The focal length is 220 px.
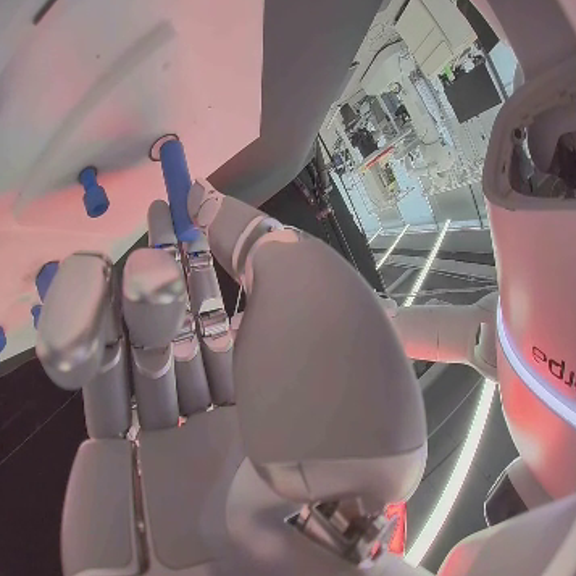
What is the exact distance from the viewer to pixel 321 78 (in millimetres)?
195

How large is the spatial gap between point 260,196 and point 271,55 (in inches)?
15.28

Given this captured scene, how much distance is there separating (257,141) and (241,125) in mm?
60

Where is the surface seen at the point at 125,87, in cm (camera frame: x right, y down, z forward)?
(-6.9, -7.1, 6.1)

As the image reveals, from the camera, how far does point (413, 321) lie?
1.352 ft

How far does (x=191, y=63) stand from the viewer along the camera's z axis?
0.265ft

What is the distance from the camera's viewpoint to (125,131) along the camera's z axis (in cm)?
8.0

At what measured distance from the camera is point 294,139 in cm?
31.6

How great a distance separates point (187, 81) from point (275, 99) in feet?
0.36

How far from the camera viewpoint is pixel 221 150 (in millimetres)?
187

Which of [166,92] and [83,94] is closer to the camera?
[83,94]

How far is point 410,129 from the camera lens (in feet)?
7.76

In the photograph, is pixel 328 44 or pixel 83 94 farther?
pixel 328 44

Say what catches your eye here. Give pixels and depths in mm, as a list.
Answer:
- blue rod (175, 191): 108 mm
- small blue peg (92, 187): 75 mm

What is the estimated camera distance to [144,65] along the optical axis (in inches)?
2.39

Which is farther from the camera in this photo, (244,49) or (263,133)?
(263,133)

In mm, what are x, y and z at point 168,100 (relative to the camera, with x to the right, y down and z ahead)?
(-63, -83, 89)
